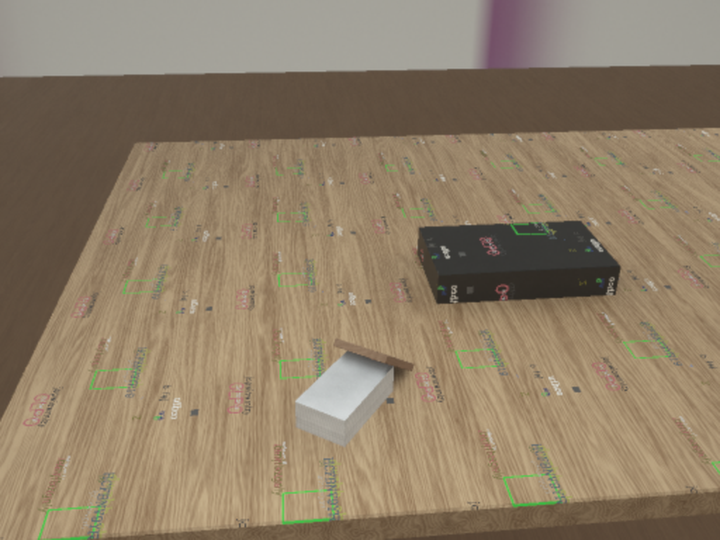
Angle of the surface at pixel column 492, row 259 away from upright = 90°
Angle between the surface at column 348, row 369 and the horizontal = 0°
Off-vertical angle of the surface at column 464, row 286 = 0°
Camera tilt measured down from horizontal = 29°
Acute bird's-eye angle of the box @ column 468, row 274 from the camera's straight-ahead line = 83°
